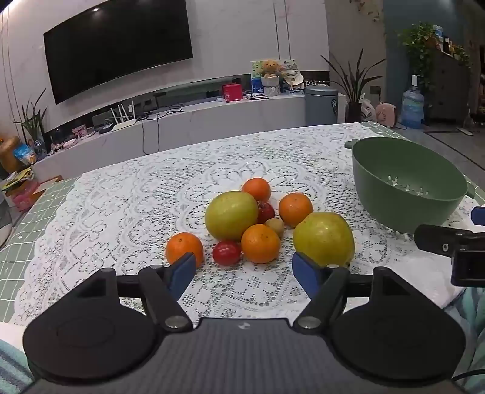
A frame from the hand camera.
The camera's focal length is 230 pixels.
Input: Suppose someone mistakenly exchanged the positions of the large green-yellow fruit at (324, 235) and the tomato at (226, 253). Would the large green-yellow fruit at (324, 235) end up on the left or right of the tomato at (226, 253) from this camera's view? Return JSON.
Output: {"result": "left"}
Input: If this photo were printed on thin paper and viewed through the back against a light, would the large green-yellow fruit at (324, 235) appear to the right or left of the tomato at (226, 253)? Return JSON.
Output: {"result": "left"}
